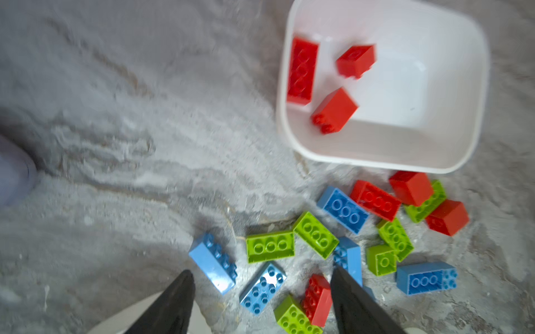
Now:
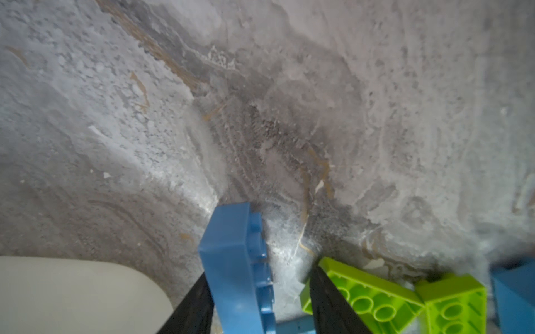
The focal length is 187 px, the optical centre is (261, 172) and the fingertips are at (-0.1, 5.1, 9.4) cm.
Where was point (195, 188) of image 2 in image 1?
[181, 238]
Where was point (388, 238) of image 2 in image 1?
[268, 214]
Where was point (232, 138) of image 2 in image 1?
[187, 211]
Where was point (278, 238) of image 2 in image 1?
[225, 240]
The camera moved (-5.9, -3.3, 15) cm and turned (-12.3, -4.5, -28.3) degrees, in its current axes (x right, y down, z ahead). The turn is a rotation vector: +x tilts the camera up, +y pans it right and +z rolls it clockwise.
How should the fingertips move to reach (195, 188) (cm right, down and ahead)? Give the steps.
In image 1: (181, 238)
Lens distortion: small, but non-square pixels can throw off triangulation
Depth by eye ≈ 9.9 cm
Right of the camera = (x - centre x) × depth / focal length = (195 - 261) × 9.9 / 187 = -3.5 cm
Down from the camera = (y - centre y) × depth / focal length = (188 - 172) × 9.9 / 187 = 0.8 cm
Offset = (right, down, depth) - fingertips = (-3.5, 0.8, 9.9) - (-0.1, 5.1, 9.4) = (-3.4, -4.3, 0.5) cm
Is that point where the fingertips would close? no
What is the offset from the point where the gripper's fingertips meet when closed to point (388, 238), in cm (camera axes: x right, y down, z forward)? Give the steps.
In image 1: (268, 214)
Lens distortion: small
Corrected for the turn = (268, 214) rotated by (12.3, 4.5, 28.3) degrees = (271, 177)
Shift in x = 271 - 388 = -117 px
Pixels from centre = 271 - 261 = 10 px
Depth = (focal length × move right - pixels from centre × move ahead) / shift = (187 × (-5.9) - 10 × 15) / (-117) = (-1103.3 - 150) / (-117) = -1253.3 / (-117) = 10.7 cm
Right of the camera ≈ 7.3 cm
Down from the camera ≈ 3.5 cm
Offset = (right, down, depth) - fingertips = (7.3, 3.5, 10.7) - (-0.1, 5.1, 9.4) = (7.4, -1.6, 1.3) cm
Is that point where the fingertips would close? no
